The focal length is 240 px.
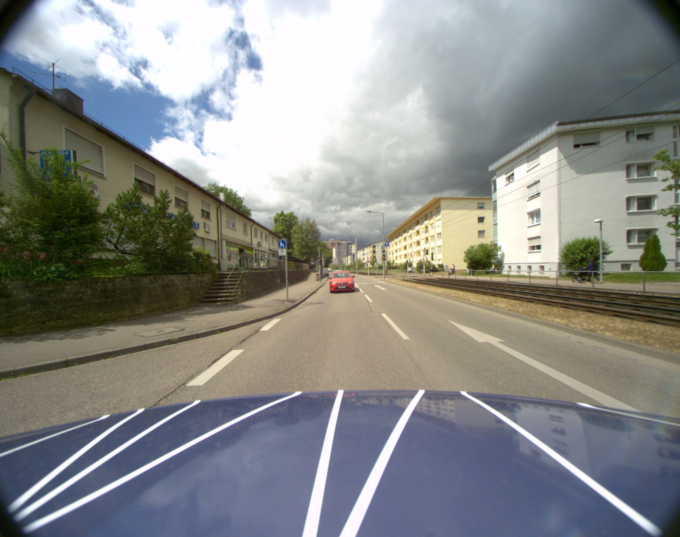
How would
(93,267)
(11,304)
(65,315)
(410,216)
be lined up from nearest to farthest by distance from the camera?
(11,304) < (65,315) < (93,267) < (410,216)

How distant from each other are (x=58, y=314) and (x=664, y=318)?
16327 millimetres

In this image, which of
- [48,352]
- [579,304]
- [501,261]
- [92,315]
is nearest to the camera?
[48,352]

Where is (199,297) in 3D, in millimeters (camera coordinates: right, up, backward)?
(-6465, -1210, -10908)

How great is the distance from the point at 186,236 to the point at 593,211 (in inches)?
1171

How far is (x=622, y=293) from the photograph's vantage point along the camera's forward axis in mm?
11365

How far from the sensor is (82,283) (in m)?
6.41

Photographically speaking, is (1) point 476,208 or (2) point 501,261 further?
(1) point 476,208

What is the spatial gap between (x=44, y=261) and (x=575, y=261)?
93.1 ft

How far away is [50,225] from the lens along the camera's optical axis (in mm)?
6139

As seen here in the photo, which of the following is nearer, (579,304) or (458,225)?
(579,304)

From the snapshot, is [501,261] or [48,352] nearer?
[48,352]

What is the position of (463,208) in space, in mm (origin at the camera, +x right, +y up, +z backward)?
(23322, 12020, -45759)

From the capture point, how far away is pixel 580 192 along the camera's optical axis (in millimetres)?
20449

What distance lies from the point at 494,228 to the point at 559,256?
1283 cm

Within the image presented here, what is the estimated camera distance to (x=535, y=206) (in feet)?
74.6

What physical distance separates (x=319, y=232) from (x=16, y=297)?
41.4m

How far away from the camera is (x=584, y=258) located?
59.1 ft

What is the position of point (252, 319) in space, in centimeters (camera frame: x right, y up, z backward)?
(-296, -161, -799)

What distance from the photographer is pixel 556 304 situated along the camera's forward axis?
972cm

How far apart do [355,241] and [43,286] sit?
189ft

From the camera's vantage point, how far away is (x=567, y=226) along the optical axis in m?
20.6

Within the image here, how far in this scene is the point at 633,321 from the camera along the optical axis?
21.3ft
